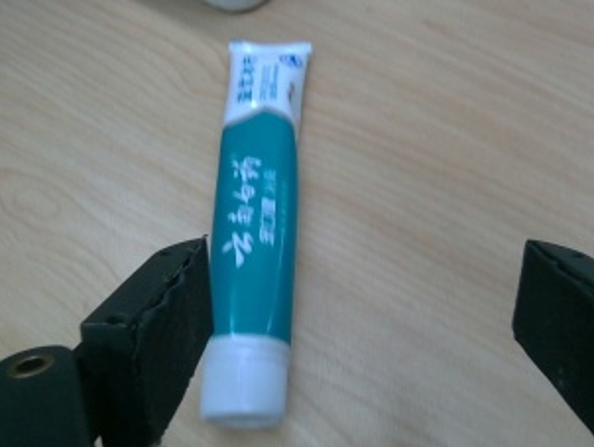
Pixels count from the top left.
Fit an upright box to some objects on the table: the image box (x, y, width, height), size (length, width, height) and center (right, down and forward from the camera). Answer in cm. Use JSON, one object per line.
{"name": "teal toothpaste tube", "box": [201, 41, 110, 388], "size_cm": [19.0, 3.9, 2.5], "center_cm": [-1.8, -1.6, 18.6]}

